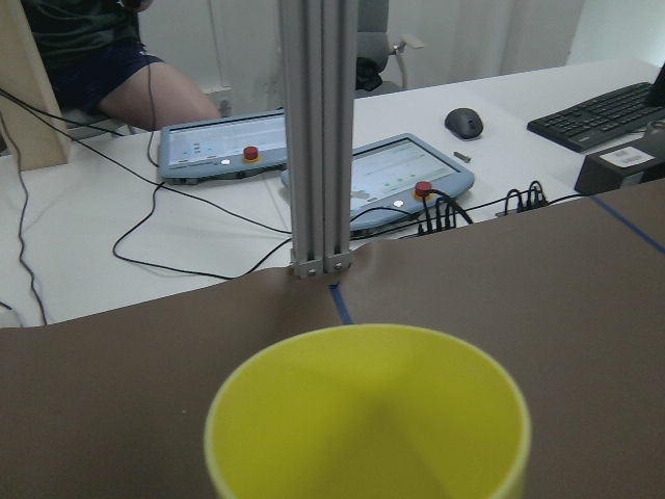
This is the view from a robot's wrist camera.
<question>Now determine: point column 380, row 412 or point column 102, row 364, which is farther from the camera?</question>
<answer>Point column 102, row 364.</answer>
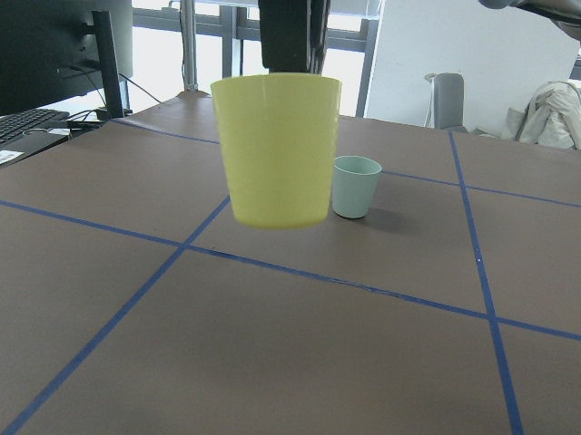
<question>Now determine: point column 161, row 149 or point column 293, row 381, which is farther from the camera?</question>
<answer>Point column 161, row 149.</answer>
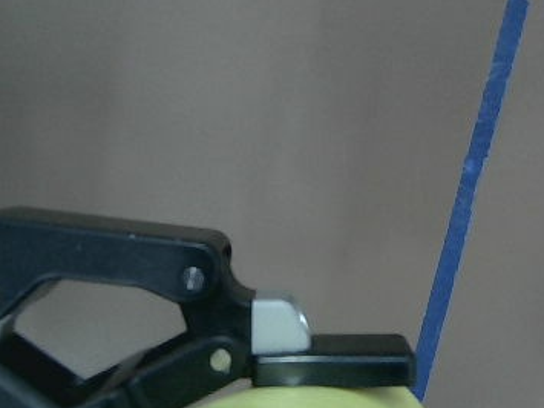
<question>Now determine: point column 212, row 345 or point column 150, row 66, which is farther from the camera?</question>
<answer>Point column 150, row 66.</answer>
